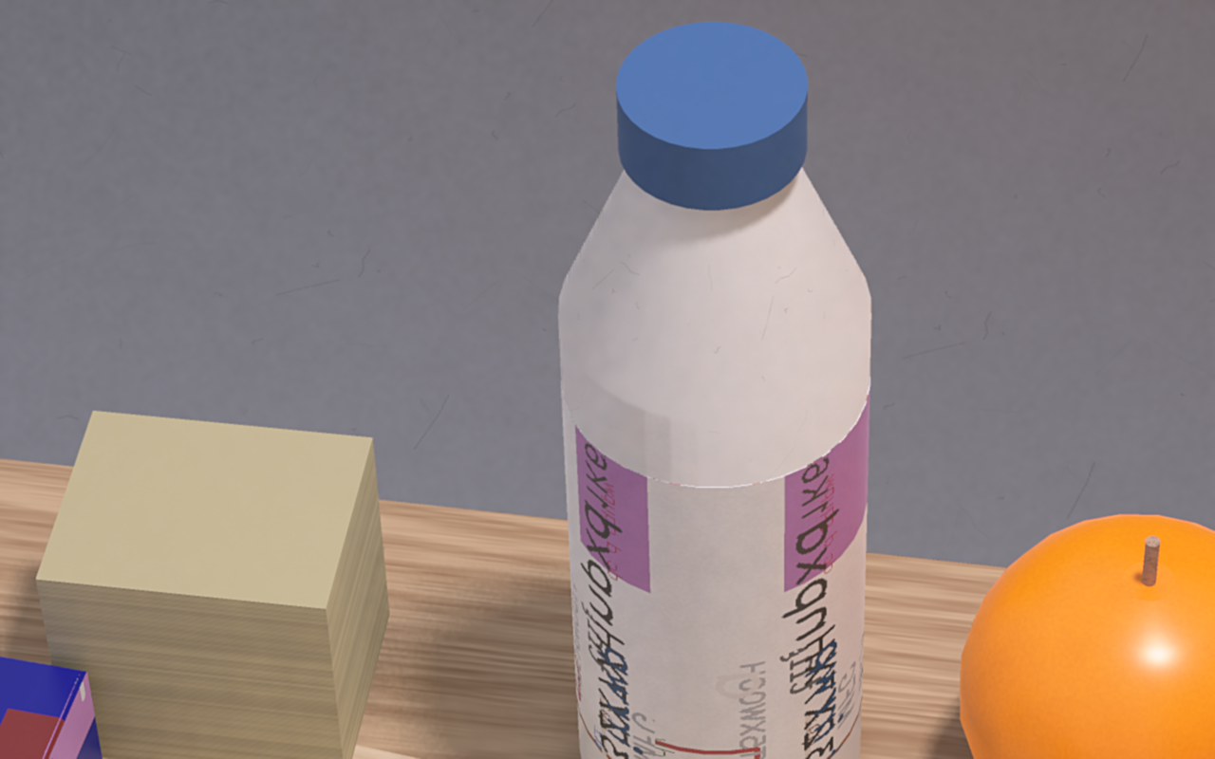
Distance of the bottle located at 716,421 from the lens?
~67.1 centimeters
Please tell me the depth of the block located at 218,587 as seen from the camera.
~73.3 centimeters
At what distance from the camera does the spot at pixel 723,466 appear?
~67.9 centimeters
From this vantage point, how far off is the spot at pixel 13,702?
~74.3 centimeters
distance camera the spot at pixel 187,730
~76.0 centimeters
